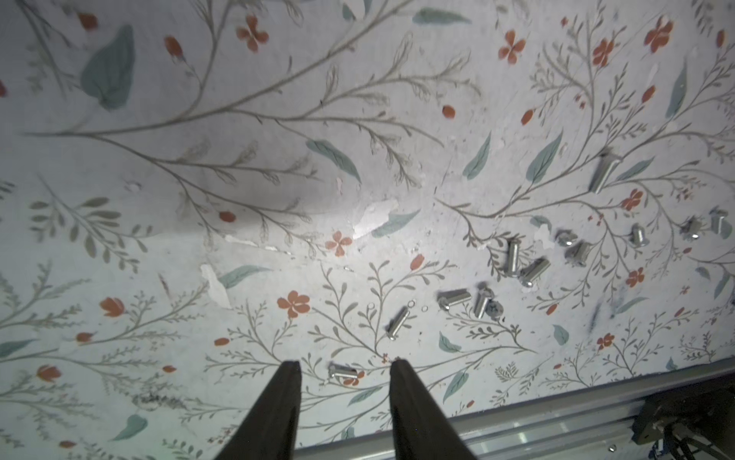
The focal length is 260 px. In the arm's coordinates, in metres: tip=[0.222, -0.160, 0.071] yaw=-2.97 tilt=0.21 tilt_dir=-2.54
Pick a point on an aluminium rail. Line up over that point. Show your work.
Aluminium rail: at (556, 410)
Where the gripper would land: (331, 273)
Offset right in the picture: about 0.221 m
Offset up in the picture: about -0.174 m
Picture right, in the arm's axes = (cos(yaw), sin(yaw)) = (cos(-2.97), sin(-2.97)) = (-0.985, -0.171)
Picture up, in the arm's axes = (-sin(yaw), cos(yaw)) = (0.171, -0.985)
Move = offset right * picture right + offset up * picture up = 0.221 * (-0.985, -0.171) + (-0.174) * (0.171, -0.985) = (-0.247, 0.134) m
New position = tip + move = (0.222, -0.160) + (-0.247, 0.134) = (-0.025, -0.026) m
Distance to move = sqrt((-0.247)^2 + 0.134^2) = 0.281 m
Lined up to begin with (within 0.02 m)? 0.281 >= 0.02, so no
